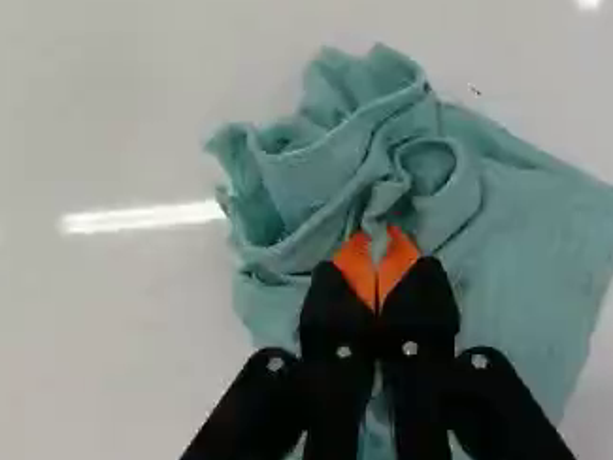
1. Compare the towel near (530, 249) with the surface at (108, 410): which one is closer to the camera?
the towel near (530, 249)
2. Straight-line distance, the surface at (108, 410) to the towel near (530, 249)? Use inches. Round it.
around 8 in
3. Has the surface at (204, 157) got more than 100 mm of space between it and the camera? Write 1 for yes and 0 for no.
1
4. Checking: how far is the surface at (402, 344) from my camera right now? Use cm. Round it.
around 13 cm
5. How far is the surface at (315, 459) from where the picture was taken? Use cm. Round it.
around 11 cm
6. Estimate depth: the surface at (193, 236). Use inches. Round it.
around 9 in
